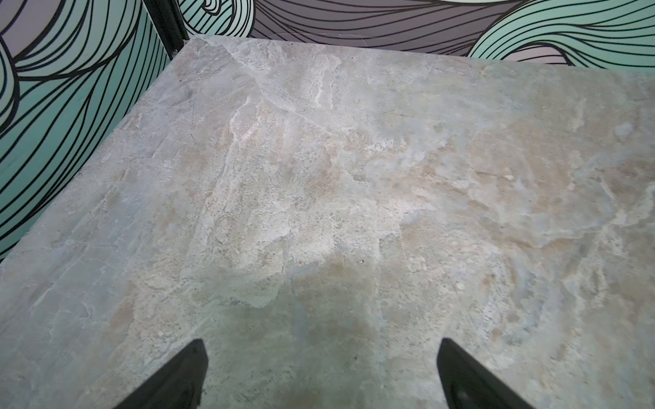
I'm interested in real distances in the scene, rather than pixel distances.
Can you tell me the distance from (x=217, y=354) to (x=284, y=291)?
50 millimetres

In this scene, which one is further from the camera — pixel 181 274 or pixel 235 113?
pixel 235 113

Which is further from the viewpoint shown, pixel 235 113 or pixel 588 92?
pixel 588 92

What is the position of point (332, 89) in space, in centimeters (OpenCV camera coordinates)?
(0.6, -12.8, 29.0)

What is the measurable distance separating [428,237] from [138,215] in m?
0.228

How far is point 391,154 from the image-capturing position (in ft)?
0.772

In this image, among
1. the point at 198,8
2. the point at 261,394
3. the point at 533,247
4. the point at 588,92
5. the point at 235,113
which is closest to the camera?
the point at 261,394

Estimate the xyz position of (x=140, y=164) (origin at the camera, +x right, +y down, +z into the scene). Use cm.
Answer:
(-17.0, -3.4, 21.4)

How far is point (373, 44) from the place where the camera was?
370 mm

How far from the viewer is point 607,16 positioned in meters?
0.330

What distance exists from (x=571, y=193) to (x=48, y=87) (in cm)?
49.3

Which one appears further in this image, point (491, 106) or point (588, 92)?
point (588, 92)

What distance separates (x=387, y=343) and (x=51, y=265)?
9.18 inches

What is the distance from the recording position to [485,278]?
0.562ft

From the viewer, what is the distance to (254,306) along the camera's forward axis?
154mm

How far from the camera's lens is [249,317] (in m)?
0.149

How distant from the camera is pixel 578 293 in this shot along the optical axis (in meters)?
0.168

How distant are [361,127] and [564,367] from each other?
228 millimetres

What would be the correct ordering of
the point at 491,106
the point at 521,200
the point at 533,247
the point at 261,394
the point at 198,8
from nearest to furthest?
the point at 261,394
the point at 533,247
the point at 521,200
the point at 491,106
the point at 198,8

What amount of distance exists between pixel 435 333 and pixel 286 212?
13.0cm

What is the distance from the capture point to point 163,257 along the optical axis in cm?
16.9

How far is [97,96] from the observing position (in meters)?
0.271

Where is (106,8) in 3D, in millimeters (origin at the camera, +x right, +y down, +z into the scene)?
(-255, -212, 276)
